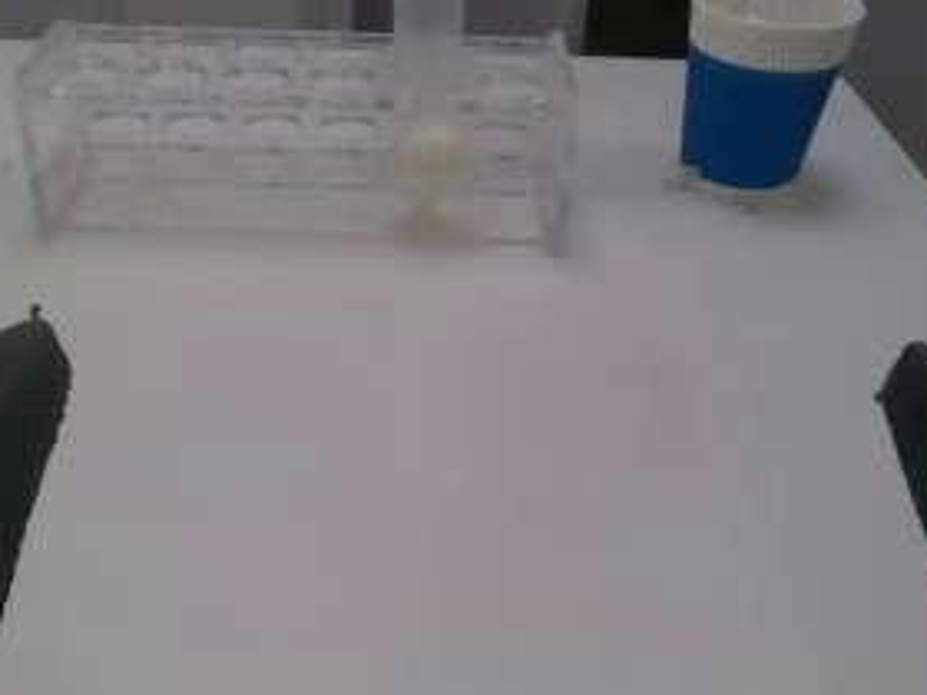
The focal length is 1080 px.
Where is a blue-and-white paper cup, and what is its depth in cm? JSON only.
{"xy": [766, 61], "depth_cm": 47.9}
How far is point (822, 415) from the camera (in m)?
0.399
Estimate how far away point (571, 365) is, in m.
0.420
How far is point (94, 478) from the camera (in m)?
0.367
